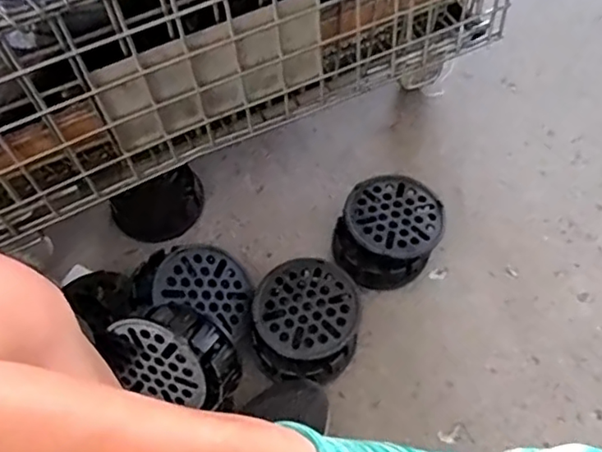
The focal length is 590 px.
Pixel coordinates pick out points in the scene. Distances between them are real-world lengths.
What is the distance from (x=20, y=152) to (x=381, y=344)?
19.00 inches

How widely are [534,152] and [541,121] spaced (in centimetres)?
5.8

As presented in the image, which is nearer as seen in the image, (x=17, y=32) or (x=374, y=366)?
(x=17, y=32)

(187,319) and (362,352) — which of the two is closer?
(187,319)

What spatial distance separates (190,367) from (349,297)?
21.9 centimetres

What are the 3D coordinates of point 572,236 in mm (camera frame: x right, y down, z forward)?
(375, 14, 809)

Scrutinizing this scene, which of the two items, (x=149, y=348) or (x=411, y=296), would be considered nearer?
(x=149, y=348)

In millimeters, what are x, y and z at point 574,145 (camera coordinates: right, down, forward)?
(410, -121, 880)

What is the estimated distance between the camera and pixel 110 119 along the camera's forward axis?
0.603m

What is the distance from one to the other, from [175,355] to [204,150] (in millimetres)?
245

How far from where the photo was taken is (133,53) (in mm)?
557

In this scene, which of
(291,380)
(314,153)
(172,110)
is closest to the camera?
(172,110)

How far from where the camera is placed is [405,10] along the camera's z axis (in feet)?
2.211

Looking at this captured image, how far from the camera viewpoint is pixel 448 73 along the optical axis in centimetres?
92.7

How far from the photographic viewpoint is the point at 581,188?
84.4 cm

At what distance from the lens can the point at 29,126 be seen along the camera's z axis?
0.595 meters

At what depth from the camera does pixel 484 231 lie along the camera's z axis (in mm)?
825

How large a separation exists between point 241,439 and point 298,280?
468 mm

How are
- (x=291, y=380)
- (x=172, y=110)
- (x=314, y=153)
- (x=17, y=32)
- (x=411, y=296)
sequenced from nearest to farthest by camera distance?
(x=17, y=32), (x=172, y=110), (x=291, y=380), (x=411, y=296), (x=314, y=153)

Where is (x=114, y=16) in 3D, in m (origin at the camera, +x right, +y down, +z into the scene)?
(-0.167, -0.187, 0.525)

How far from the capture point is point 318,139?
93.3 centimetres

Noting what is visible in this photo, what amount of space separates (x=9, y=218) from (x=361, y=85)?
1.472ft

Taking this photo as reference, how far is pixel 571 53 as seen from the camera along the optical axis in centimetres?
95.4
